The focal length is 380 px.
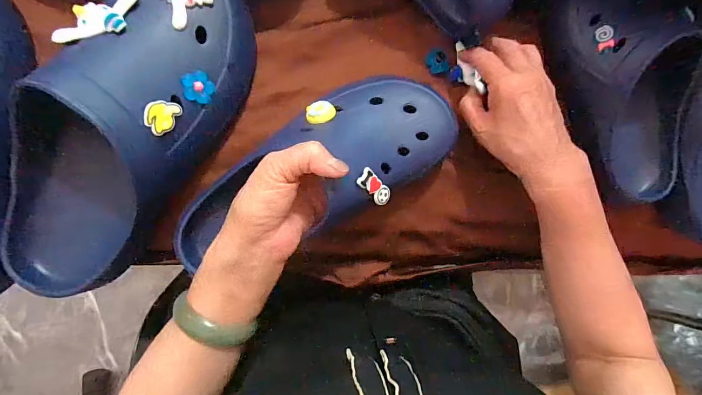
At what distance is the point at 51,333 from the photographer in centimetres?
86.7

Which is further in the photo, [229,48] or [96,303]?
[96,303]

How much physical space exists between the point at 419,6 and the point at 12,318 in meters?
1.095

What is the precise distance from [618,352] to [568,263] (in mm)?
81

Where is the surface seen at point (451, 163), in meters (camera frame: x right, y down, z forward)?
(0.100, -0.033, 0.373)

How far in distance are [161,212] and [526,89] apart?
0.322 metres

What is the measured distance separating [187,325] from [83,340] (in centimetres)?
81.1

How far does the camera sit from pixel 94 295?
898 millimetres

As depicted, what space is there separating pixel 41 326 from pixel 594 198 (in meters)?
1.118

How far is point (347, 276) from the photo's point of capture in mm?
375

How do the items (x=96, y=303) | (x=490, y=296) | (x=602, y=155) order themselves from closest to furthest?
(x=602, y=155), (x=96, y=303), (x=490, y=296)

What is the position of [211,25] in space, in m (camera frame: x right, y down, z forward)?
(-0.113, -0.139, 0.313)

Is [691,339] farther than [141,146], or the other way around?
[691,339]

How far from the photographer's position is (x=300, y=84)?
1.200 feet

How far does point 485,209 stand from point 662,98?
0.629ft

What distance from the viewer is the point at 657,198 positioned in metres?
0.365

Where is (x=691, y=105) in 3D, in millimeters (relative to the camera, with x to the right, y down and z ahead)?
(316, -85, 348)

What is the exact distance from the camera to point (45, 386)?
846mm

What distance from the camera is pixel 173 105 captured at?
0.946 feet

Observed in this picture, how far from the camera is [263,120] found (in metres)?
0.363

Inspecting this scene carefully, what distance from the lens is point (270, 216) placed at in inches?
10.34

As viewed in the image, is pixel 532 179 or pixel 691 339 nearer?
pixel 532 179

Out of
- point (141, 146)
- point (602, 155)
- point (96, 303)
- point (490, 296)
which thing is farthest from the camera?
point (490, 296)
